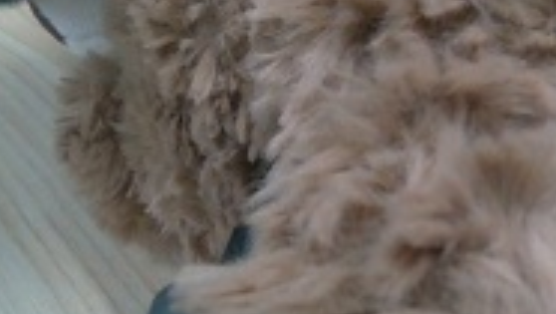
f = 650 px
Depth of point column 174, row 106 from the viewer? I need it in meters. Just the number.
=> 0.102
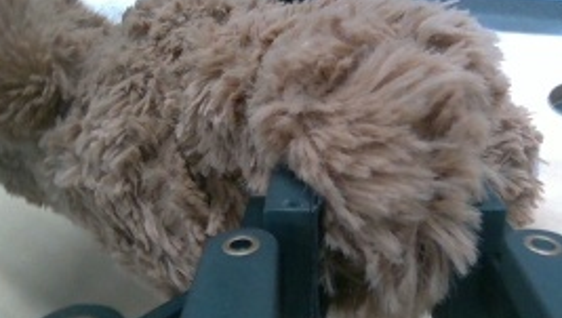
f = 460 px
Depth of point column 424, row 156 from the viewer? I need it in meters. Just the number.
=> 0.075
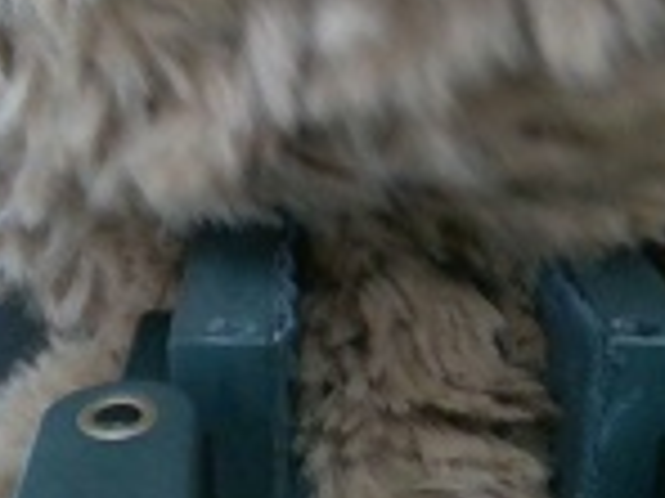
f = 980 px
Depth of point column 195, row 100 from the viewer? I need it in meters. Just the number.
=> 0.077
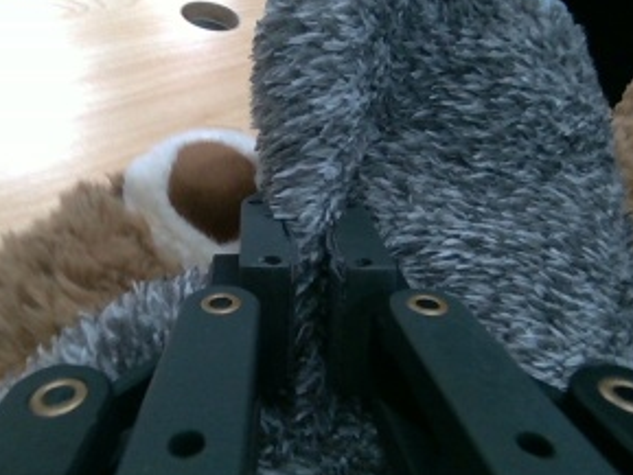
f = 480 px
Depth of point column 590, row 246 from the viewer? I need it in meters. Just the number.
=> 0.126
